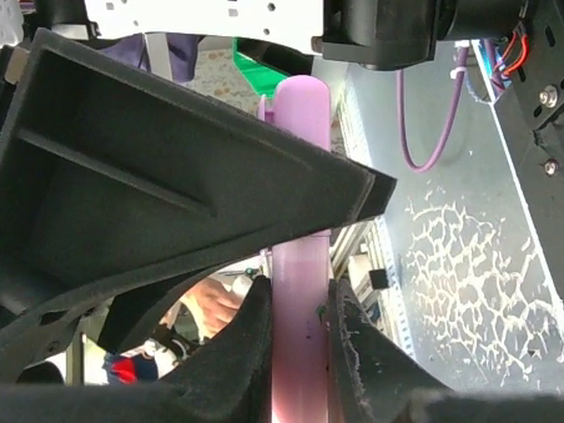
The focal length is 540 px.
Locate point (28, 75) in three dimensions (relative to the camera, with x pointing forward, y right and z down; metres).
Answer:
(0.122, -0.056, -0.030)

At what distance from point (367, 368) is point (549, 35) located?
0.352 metres

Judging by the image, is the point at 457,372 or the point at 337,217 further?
the point at 457,372

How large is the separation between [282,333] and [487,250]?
424mm

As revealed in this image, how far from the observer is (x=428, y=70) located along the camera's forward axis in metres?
0.564

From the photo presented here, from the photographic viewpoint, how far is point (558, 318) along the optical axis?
38.4 cm

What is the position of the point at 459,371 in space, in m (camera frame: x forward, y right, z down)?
(0.559, 0.188, 0.168)

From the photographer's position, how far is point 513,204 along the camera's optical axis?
42.6 centimetres

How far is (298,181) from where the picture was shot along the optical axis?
0.395 ft

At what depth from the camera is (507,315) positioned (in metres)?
0.455

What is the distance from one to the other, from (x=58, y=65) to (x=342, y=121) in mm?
825

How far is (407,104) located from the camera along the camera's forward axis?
63.3 centimetres

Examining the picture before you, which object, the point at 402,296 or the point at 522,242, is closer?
the point at 522,242

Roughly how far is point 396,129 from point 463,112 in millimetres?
188

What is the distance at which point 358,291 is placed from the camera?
2.834ft

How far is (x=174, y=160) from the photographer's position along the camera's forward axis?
0.129 m

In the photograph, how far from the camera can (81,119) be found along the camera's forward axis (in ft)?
0.439

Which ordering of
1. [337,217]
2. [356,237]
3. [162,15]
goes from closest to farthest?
[337,217] → [162,15] → [356,237]

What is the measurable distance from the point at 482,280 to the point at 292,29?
0.951 ft

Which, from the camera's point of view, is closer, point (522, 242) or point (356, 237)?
point (522, 242)

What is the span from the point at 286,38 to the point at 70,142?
0.860 ft

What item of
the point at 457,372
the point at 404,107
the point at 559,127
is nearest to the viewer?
the point at 559,127

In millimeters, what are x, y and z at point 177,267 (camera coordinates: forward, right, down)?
(128, -24, 13)
